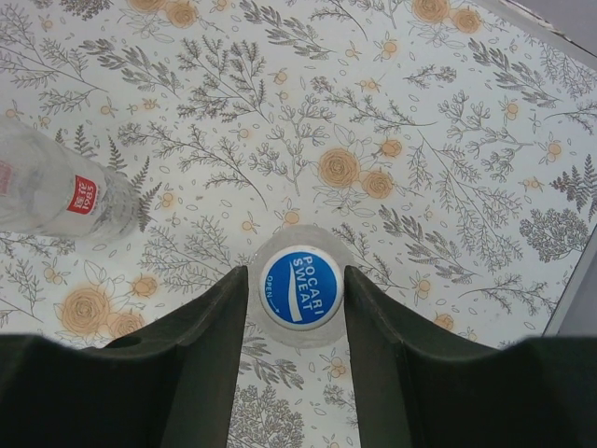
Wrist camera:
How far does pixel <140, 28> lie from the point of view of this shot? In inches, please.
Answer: 14.2 inches
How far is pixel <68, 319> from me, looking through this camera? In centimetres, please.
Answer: 32.3 centimetres
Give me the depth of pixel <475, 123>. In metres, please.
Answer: 0.364 metres
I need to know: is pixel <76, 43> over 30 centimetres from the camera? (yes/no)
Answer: yes
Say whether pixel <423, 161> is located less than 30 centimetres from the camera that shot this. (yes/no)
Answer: no
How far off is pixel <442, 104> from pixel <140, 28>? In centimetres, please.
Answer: 31.1 centimetres
